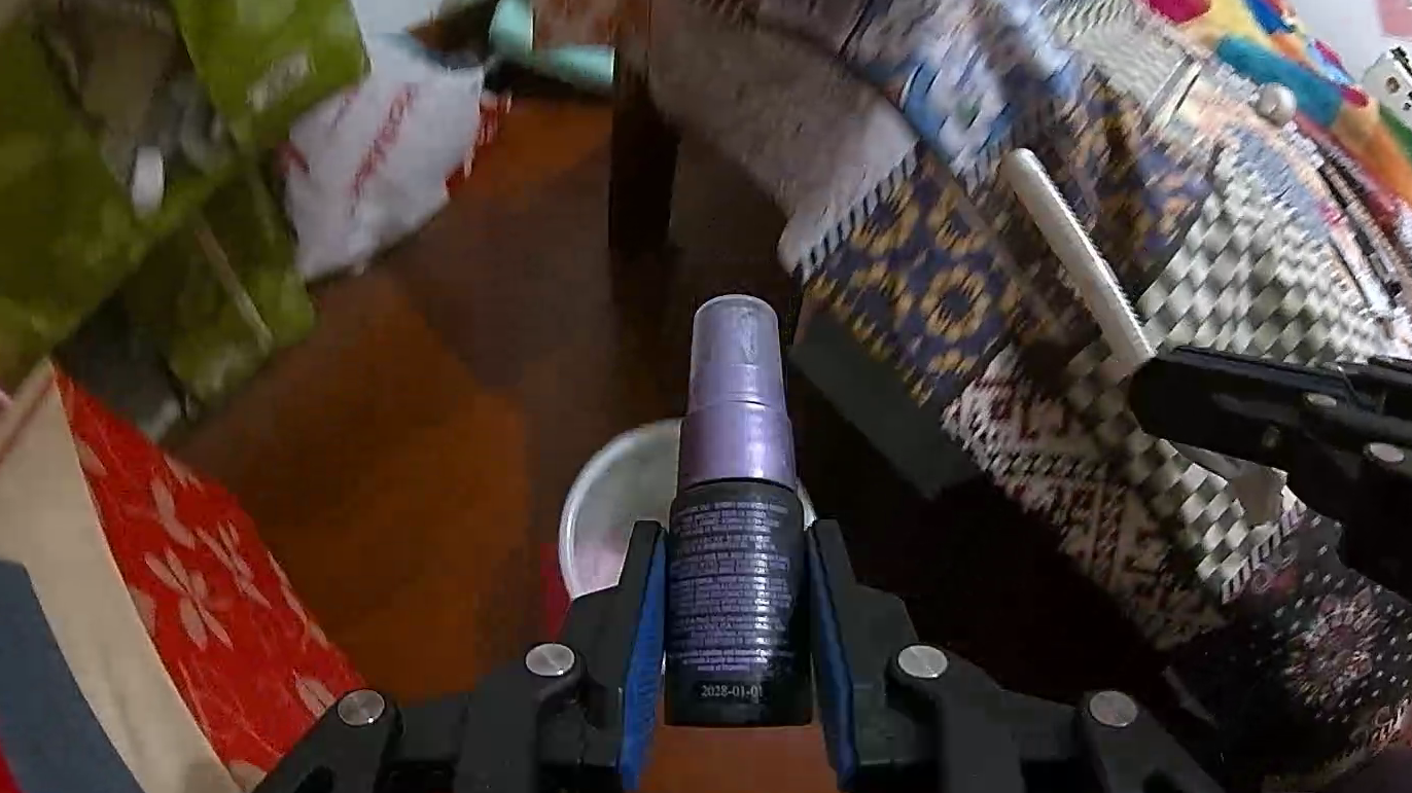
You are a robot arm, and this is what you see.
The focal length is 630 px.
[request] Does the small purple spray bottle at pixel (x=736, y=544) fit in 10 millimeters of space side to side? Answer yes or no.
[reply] No.
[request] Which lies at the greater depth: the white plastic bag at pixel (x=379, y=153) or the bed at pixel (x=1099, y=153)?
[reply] The white plastic bag is further away.
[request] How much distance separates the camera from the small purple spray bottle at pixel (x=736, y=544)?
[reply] About 10.2 centimeters from the camera.
